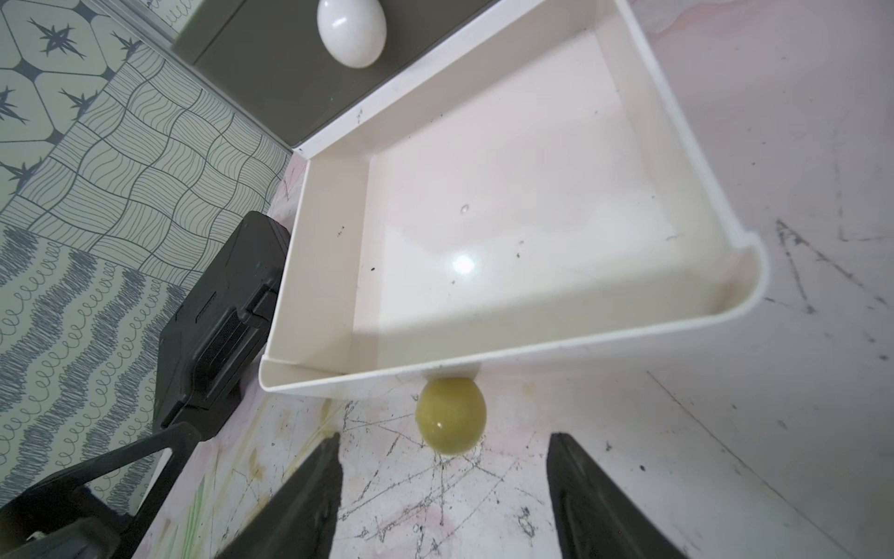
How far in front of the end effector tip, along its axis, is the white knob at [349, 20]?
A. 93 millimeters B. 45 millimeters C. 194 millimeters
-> A
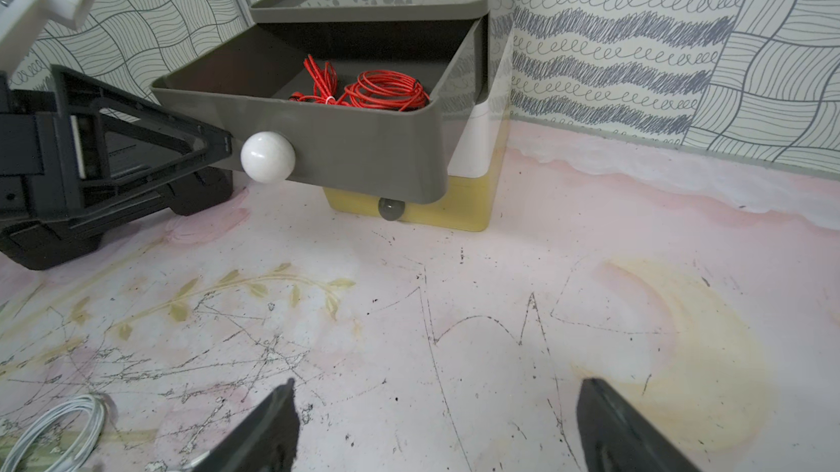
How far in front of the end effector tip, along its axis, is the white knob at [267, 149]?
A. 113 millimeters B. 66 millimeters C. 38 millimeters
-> A
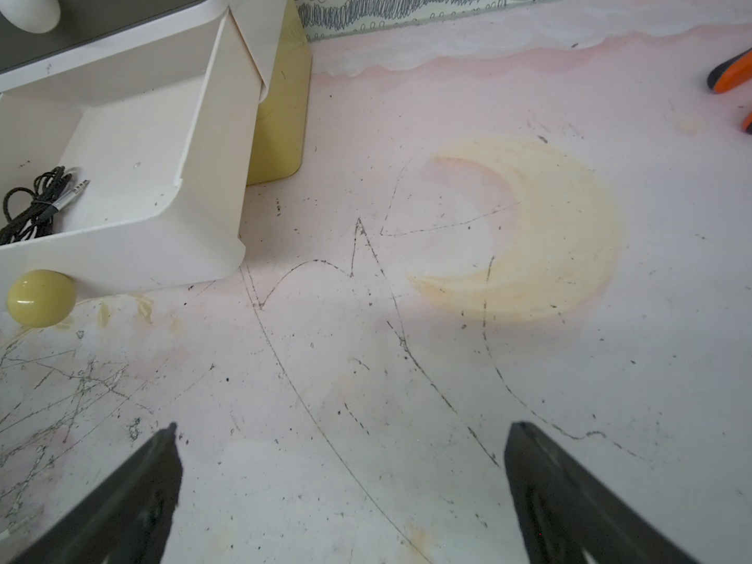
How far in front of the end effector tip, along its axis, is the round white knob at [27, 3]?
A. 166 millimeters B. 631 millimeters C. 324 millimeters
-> A
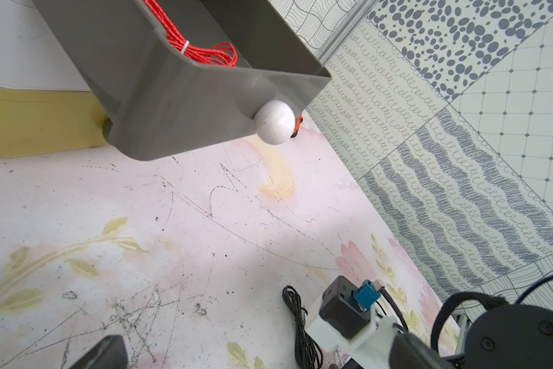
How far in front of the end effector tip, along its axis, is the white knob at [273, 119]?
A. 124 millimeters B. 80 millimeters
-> A
